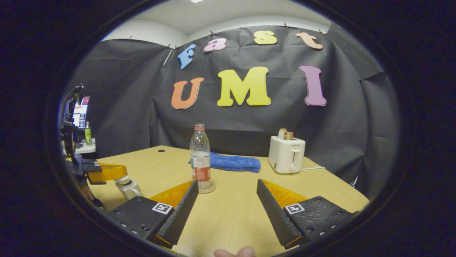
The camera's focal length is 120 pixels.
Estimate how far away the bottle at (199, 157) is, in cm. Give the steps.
Physical size: about 5.4 cm
Opposite edges: (190, 159), (209, 157)
Apparent size = sqrt((209 - 190)^2 + (159 - 157)^2) = 19 px
Distance from the camera = focal length * physical size / apparent size = 120 * 5.4 / 19 = 34.1 cm
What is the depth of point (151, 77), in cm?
90.2
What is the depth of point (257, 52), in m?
0.638
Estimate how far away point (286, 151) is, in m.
0.429
